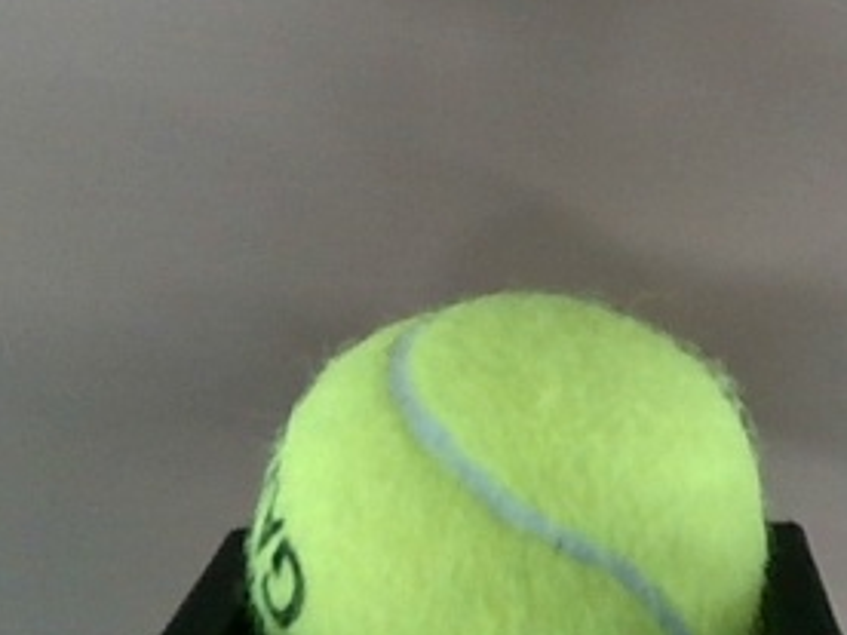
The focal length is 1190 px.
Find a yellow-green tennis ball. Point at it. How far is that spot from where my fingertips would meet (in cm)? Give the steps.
Where the fingertips would meet: pixel (515, 575), depth ≈ 16.4 cm
Yellow-green tennis ball: pixel (507, 535), depth ≈ 12.4 cm
Ahead = object depth - fingertip depth = 12.4 - 16.4 = -4.0 cm
Right of the fingertips ≈ 0.2 cm
Down from the fingertips ≈ -1.9 cm
Straight-line distance = sqrt(ahead^2 + right^2 + down^2) = sqrt((-4.0)^2 + 0.2^2 + (-1.9)^2) = 4.4 cm
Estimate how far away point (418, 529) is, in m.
0.12
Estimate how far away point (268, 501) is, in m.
0.14
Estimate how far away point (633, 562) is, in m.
0.12
